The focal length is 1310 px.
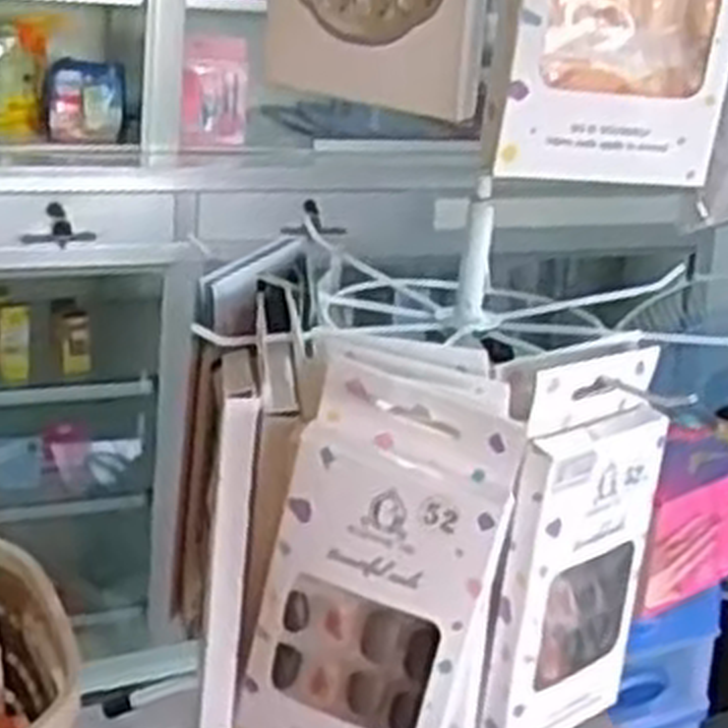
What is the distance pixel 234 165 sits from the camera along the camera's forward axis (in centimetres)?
200.6

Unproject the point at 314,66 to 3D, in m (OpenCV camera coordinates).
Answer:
(-0.016, -0.093, 0.404)

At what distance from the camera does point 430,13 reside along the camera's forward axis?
382mm

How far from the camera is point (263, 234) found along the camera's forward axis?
1.908 m

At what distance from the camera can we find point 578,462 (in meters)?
0.436

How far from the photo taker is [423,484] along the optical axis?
40.7 cm

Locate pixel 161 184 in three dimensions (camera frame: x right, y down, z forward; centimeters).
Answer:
(-30.1, -26.8, 194.8)

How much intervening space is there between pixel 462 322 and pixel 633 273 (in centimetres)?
198.7

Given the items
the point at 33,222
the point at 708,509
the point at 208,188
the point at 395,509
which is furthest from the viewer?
the point at 208,188

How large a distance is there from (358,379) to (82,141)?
161.9 cm

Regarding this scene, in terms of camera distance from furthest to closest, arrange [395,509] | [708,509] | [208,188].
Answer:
[208,188]
[708,509]
[395,509]

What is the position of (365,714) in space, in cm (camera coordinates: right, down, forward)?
(0.1, 11.5, 44.0)

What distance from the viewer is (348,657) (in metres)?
0.438

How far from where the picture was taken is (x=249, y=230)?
1893 mm

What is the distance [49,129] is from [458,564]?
170.4cm

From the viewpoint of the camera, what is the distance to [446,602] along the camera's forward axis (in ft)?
1.362

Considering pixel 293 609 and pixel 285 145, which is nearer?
pixel 293 609

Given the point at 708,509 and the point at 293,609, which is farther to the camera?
the point at 708,509

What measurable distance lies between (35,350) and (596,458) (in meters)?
1.542

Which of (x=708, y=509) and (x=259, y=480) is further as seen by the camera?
(x=708, y=509)

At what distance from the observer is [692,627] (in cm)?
75.8

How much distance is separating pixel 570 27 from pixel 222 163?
1671 millimetres
